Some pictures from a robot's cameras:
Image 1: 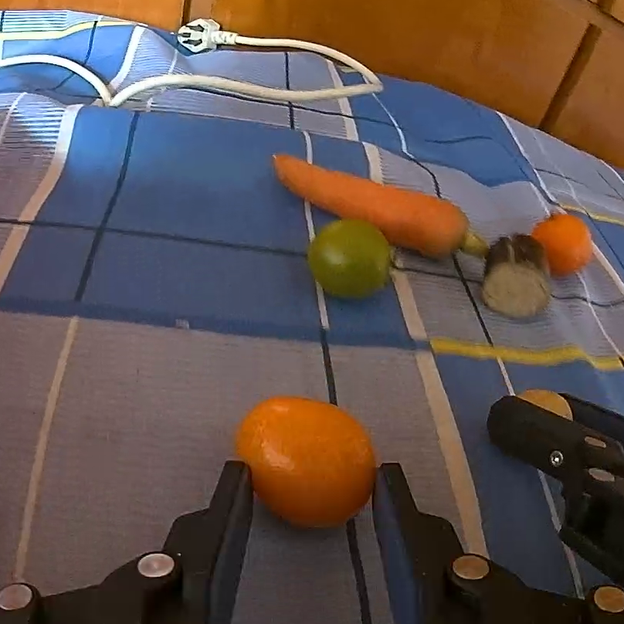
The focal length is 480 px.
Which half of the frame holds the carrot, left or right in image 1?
Right
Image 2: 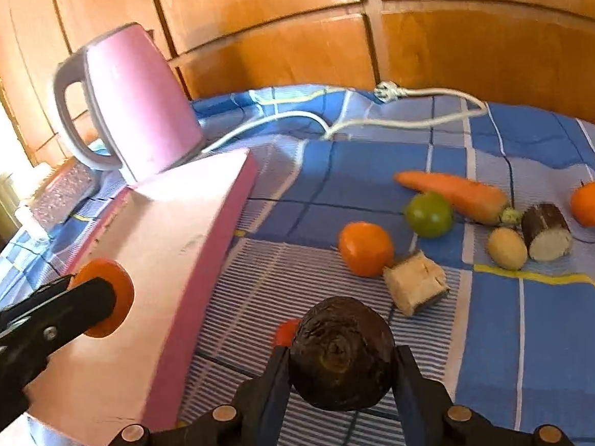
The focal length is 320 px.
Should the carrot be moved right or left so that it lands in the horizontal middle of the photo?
Left
